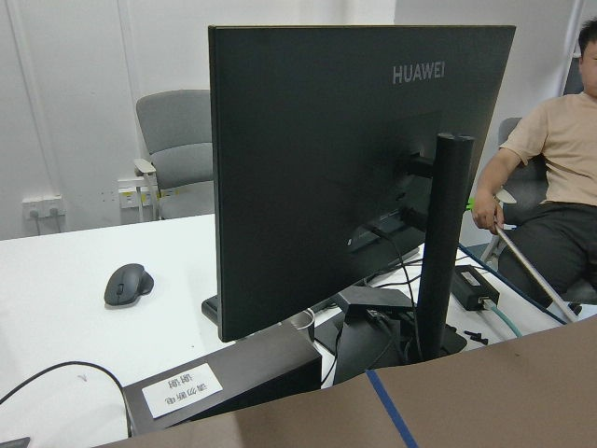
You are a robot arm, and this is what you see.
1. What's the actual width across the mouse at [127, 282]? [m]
0.087 meters
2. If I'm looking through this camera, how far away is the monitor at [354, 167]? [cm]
47.5 centimeters
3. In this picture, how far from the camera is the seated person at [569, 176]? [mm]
1481 millimeters
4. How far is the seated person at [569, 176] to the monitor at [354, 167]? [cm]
133.1 centimeters
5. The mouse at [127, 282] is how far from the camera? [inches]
29.7 inches
